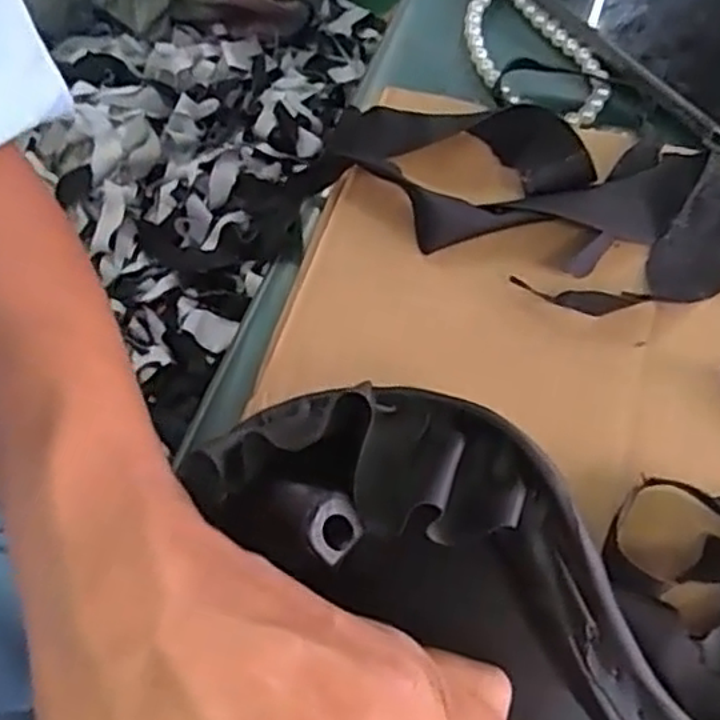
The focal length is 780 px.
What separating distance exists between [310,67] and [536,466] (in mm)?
1219

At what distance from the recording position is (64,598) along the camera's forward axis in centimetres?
16.4

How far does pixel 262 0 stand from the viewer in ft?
4.107

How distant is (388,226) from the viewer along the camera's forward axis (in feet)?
0.993

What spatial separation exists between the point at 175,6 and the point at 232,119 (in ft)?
0.904

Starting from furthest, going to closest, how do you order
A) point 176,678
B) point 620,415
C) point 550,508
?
point 620,415
point 550,508
point 176,678

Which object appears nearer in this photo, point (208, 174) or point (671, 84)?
point (671, 84)

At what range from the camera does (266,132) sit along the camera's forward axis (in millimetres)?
1164

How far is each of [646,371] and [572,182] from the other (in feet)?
0.258

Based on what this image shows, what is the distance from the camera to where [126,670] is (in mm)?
153

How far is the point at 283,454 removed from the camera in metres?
0.205

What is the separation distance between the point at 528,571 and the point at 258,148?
1019 mm

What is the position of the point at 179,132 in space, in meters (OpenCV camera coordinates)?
(-0.259, -0.330, 1.130)

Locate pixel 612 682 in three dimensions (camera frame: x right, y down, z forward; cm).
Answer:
(6.3, 7.9, 19.5)

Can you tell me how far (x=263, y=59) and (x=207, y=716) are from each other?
4.021 ft

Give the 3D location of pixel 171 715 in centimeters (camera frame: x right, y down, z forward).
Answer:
(-3.5, 6.5, 14.9)

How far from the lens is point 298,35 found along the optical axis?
4.259ft

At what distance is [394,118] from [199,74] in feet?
3.377

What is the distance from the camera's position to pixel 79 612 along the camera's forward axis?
0.161m

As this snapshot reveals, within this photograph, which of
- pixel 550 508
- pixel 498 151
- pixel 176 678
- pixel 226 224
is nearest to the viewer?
pixel 176 678

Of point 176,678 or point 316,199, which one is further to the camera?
point 316,199

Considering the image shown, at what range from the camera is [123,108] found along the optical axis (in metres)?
1.166

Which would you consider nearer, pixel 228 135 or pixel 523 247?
pixel 523 247
